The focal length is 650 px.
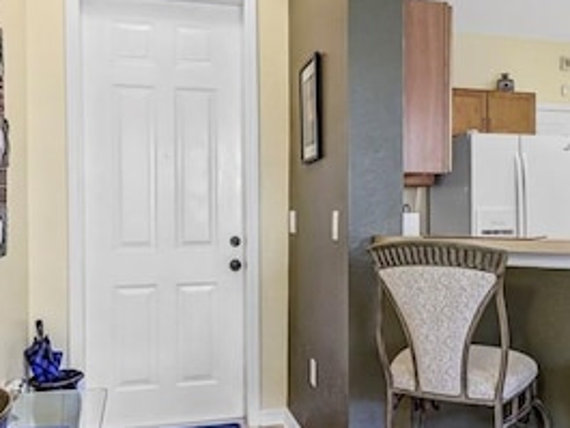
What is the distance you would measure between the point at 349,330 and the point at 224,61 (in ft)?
6.07

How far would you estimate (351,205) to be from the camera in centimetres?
239

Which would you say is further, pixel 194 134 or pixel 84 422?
pixel 194 134

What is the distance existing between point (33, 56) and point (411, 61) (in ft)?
5.98

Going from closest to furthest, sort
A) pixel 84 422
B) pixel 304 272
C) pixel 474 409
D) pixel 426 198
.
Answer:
pixel 84 422
pixel 474 409
pixel 304 272
pixel 426 198

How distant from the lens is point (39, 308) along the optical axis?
3346 mm

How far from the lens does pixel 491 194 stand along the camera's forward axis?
12.8ft

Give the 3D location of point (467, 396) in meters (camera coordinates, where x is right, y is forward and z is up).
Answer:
(0.53, 1.78, -0.52)

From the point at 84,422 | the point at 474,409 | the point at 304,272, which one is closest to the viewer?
the point at 84,422

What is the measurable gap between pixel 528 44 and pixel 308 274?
125 inches

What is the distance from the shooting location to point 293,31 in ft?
10.9

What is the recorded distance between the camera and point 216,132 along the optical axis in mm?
3614

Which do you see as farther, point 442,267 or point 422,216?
point 422,216

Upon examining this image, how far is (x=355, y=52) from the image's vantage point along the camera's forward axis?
2381 mm

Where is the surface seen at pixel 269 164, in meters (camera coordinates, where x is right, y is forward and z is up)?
(-0.06, 3.47, 0.26)

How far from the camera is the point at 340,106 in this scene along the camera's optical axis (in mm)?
2486

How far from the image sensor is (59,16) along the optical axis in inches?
132

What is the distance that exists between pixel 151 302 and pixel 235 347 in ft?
1.69

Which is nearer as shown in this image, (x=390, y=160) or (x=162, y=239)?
(x=390, y=160)

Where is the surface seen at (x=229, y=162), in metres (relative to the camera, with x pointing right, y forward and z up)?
(-0.29, 3.62, 0.28)

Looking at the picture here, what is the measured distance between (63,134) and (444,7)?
1955 mm

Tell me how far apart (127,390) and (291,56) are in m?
1.96

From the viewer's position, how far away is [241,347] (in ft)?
11.9
